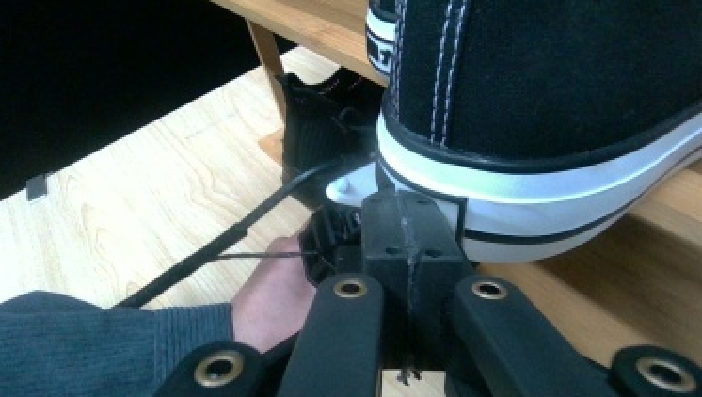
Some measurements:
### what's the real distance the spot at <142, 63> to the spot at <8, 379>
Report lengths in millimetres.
486 millimetres

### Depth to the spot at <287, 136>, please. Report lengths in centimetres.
36.7 centimetres

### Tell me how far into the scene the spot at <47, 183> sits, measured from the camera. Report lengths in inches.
20.3 inches

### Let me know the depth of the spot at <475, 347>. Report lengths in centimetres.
6.4 centimetres

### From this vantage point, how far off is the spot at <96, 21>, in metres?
0.534 metres

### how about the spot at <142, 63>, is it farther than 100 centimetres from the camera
no

